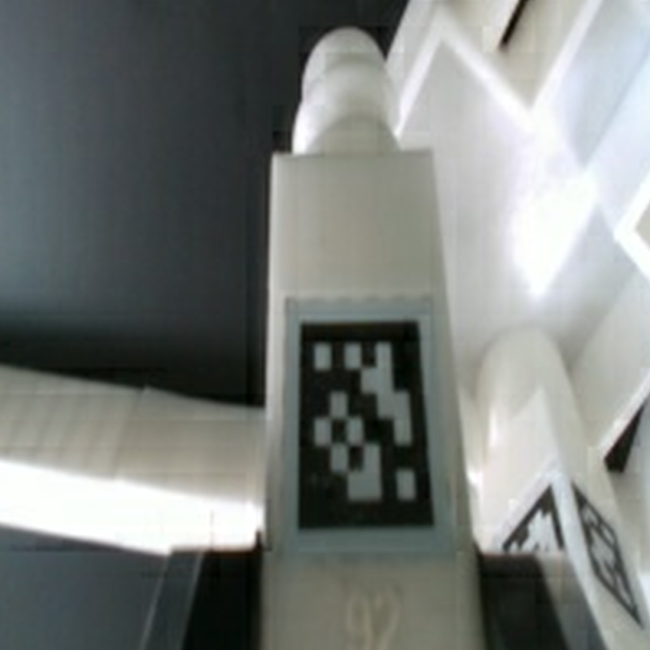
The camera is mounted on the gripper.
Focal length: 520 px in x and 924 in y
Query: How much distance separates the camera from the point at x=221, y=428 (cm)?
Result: Close to 20.6 cm.
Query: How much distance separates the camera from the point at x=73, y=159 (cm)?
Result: Close to 18.8 cm.
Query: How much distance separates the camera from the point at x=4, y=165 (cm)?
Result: Close to 19.1 cm.
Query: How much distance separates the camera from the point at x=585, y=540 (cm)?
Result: Close to 14.3 cm.
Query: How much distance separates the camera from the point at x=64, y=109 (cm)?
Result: Close to 18.3 cm.
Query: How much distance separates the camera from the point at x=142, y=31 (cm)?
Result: Close to 17.2 cm.
